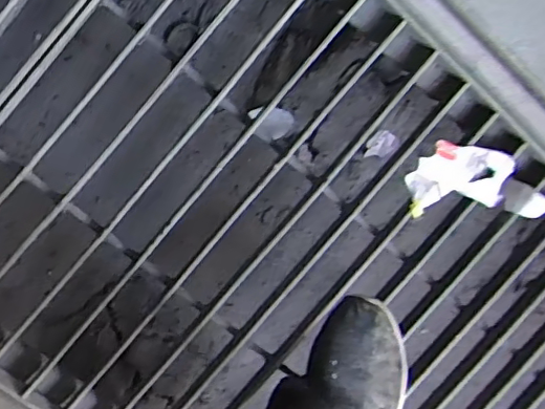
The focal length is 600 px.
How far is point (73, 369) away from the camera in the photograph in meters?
0.743

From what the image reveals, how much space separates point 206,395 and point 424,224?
36.0cm

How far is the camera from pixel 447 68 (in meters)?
0.620

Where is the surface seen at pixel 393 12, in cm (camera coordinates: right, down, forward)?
(11.8, -18.8, 59.4)

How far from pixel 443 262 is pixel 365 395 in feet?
0.617

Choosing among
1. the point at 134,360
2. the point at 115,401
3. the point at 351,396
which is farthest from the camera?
the point at 134,360

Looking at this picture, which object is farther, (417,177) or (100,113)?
(100,113)

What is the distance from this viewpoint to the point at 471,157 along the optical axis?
629mm

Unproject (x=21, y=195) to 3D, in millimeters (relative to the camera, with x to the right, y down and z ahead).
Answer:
(-327, -12, 769)

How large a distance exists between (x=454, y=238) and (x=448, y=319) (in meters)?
0.096

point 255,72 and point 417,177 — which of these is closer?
point 417,177

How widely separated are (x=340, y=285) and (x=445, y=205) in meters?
0.149

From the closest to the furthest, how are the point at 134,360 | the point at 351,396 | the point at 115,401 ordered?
the point at 351,396
the point at 115,401
the point at 134,360

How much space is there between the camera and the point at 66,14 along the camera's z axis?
52.3 cm

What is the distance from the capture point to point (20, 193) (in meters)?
0.769

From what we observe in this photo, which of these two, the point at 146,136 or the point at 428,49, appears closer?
the point at 428,49

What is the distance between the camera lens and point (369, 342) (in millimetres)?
601

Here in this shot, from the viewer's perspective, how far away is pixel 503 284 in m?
0.677

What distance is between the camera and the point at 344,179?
2.597 feet

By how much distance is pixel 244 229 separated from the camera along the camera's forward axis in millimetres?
798

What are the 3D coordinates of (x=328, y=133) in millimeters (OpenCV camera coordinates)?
(70, -88, 754)

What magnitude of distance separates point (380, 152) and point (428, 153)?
145 millimetres

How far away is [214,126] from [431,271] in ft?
1.057
